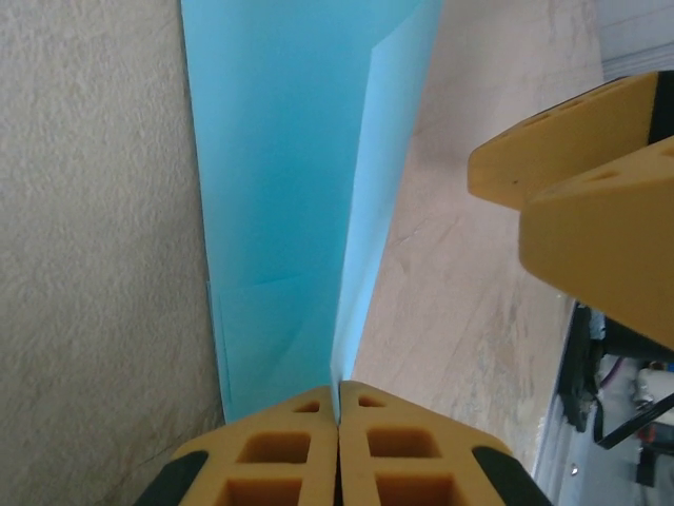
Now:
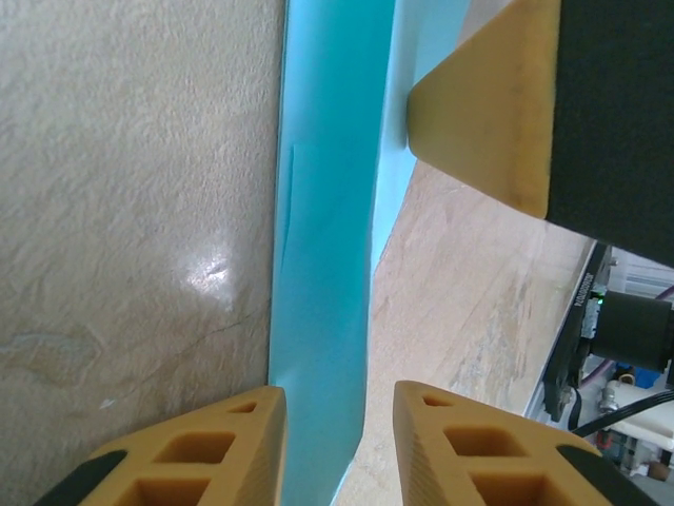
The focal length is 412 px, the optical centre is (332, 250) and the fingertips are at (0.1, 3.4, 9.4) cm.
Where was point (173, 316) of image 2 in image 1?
[87, 464]
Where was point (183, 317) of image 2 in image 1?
[100, 461]
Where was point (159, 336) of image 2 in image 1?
[73, 489]
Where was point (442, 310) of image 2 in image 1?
[418, 360]
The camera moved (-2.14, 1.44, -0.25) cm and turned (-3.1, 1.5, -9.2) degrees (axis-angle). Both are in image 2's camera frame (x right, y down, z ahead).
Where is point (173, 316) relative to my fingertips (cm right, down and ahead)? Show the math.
In image 1: (87, 464)
Lens distortion: small
With the camera's turn undone = (87, 464) rotated by (3.1, -1.5, 9.2) degrees = (49, 398)
Disparity in x = 49 - 173 = -124 px
Pixels from centre = 49 - 332 = -283 px
Depth = (focal length · move right - pixels from centre · move ahead) / disparity = (412 · (-2.14) - (-283) · (-0.25)) / (-124) = (-881.68 - 70.75) / (-124) = -952.43 / (-124) = 7.7 cm
Right of the camera = (x - centre x) · depth / focal length = (173 - 332) · 7.7 / 412 = -3.0 cm
Down from the camera = (y - centre y) · depth / focal length = (316 - 250) · 7.7 / 412 = 1.2 cm
From the fingertips = (right, down, depth) - fingertips = (-3.0, 1.2, 7.7) - (0.1, 3.4, 9.4) = (-3.1, -2.2, -1.7) cm
Would the fingertips close on that exact spot? no
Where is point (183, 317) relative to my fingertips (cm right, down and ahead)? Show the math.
In image 1: (100, 461)
Lens distortion: small
With the camera's turn undone = (100, 461) rotated by (3.1, -1.5, 9.2) degrees = (62, 397)
Disparity in x = 62 - 183 = -121 px
Pixels from centre = 62 - 332 = -270 px
Depth = (focal length · move right - pixels from centre · move ahead) / disparity = (412 · (-2.14) - (-270) · (-0.25)) / (-121) = (-881.68 - 67.5) / (-121) = -949.18 / (-121) = 7.8 cm
Right of the camera = (x - centre x) · depth / focal length = (183 - 332) · 7.8 / 412 = -2.8 cm
Down from the camera = (y - centre y) · depth / focal length = (317 - 250) · 7.8 / 412 = 1.3 cm
From the fingertips = (right, down, depth) - fingertips = (-2.8, 1.3, 7.8) - (0.1, 3.4, 9.4) = (-2.9, -2.1, -1.6) cm
Would the fingertips close on that exact spot? no
